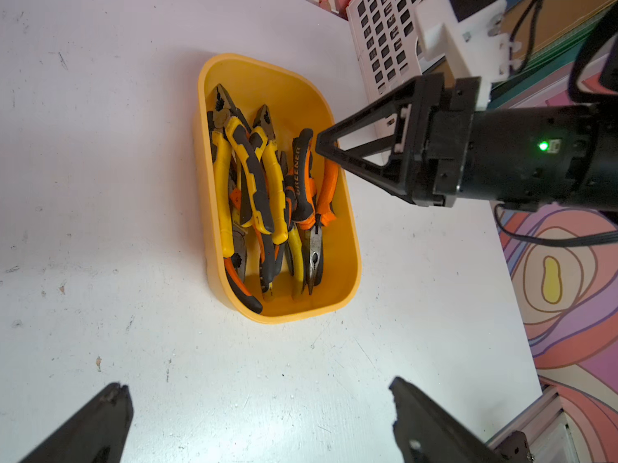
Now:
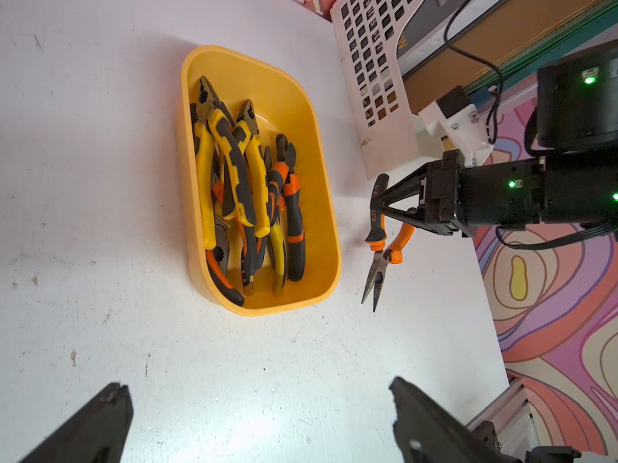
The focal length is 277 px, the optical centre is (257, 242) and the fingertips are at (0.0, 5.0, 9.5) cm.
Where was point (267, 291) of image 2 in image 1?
[287, 297]
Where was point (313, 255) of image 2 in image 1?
[332, 260]
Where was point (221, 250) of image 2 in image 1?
[239, 256]
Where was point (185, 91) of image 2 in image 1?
[203, 100]
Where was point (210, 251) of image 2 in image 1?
[228, 259]
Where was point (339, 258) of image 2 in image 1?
[358, 263]
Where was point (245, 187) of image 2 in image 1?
[262, 194]
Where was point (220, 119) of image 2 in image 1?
[237, 126]
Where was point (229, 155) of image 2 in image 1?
[246, 163]
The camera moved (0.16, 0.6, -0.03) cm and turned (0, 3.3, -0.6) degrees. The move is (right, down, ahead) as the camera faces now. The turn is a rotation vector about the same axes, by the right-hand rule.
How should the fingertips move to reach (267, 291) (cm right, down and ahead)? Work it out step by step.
Same point in image 1: (287, 297)
Lens distortion: small
Without the rotation = (287, 297) rotated by (0, -3.3, 0.6) degrees = (270, 297)
Disparity in y = 297 - 291 = 6 px, too small to triangulate
Depth by eye: about 30.8 cm
Right of the camera: about 1.1 cm
Down from the camera: about 5.2 cm
From the fingertips = (right, down, depth) - fingertips = (1.1, 5.2, 30.8) - (0.0, 5.0, 9.5) = (1.1, 0.2, 21.3) cm
Would the fingertips close on that exact spot? no
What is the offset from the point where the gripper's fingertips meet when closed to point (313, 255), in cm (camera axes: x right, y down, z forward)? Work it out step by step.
Same point in image 1: (332, 260)
Lens distortion: small
Without the rotation = (332, 260) rotated by (0, -3.3, 0.6) degrees = (315, 260)
Disparity in y = 260 - 255 = 5 px, too small to triangulate
Depth by eye: about 32.2 cm
Right of the camera = (x - centre x) * depth / focal length = (313 - 257) * 32.2 / 277 = 6.5 cm
Down from the camera = (y - centre y) * depth / focal length = (255 - 242) * 32.2 / 277 = 1.5 cm
From the fingertips = (right, down, depth) - fingertips = (6.5, 1.5, 32.2) - (0.0, 5.0, 9.5) = (6.5, -3.5, 22.7) cm
Would the fingertips close on that exact spot? no
